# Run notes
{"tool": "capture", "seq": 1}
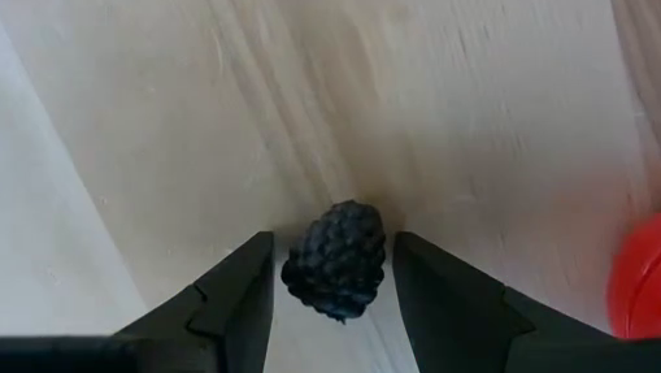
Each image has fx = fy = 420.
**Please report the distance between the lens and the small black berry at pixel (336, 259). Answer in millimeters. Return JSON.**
{"result_mm": 100}

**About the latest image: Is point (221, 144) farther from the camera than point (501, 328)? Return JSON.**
{"result": true}

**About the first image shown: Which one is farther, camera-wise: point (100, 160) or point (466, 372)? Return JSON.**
{"result": "point (100, 160)"}

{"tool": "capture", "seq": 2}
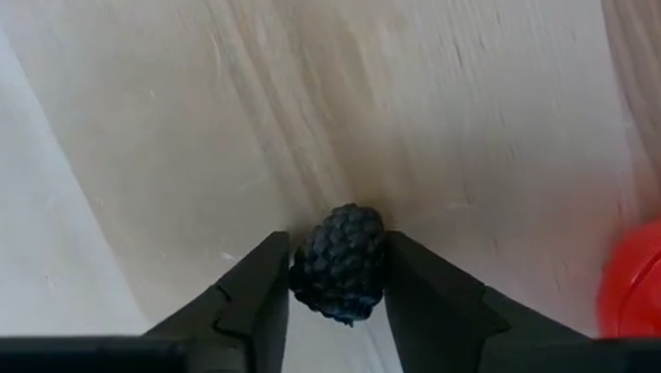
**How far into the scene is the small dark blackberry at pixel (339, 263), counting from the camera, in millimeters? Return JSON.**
{"result_mm": 97}

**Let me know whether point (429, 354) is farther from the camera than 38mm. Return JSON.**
{"result": true}

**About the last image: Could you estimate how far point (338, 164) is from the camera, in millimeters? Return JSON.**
{"result_mm": 107}

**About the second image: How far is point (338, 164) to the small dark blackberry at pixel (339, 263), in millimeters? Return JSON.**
{"result_mm": 25}

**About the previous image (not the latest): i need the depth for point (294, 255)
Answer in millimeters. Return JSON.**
{"result_mm": 104}

